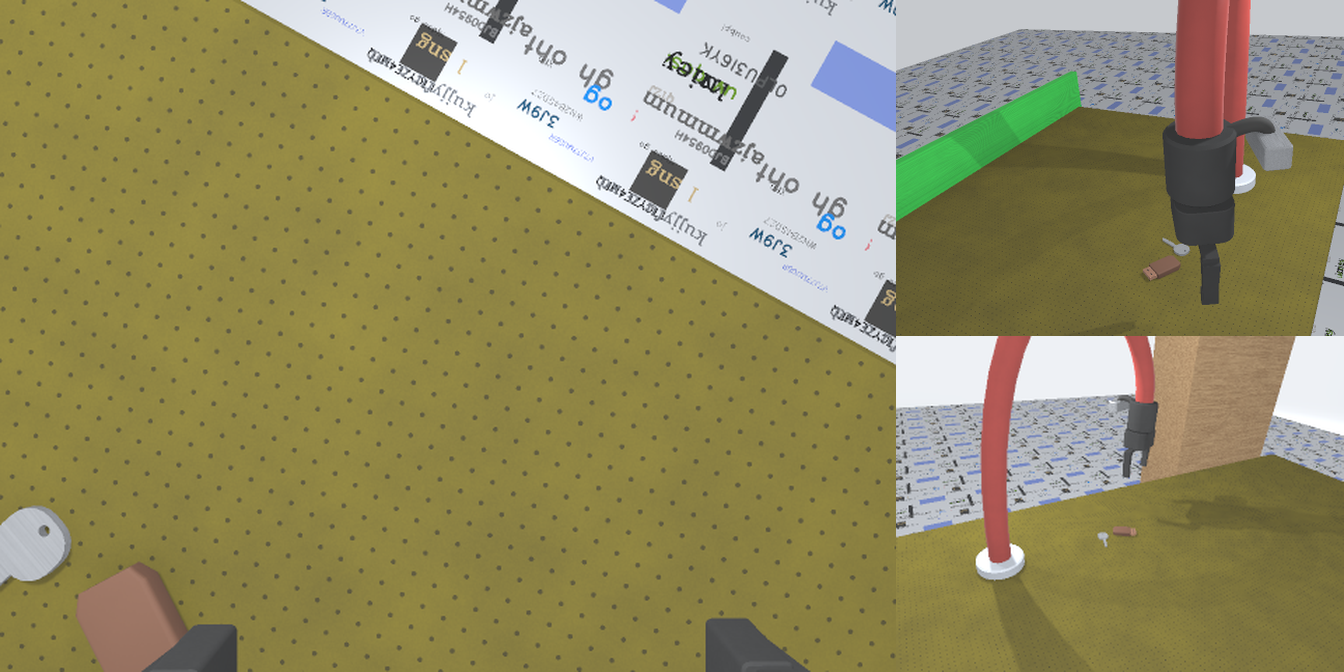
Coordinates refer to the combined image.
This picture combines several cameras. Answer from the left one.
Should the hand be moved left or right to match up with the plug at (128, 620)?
That's left.

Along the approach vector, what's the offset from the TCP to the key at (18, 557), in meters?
I'd say 0.111 m.

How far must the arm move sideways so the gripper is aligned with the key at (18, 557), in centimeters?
It comes to 15.5 cm left.

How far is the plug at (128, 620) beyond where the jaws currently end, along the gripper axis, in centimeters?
Roughly 10.3 cm.

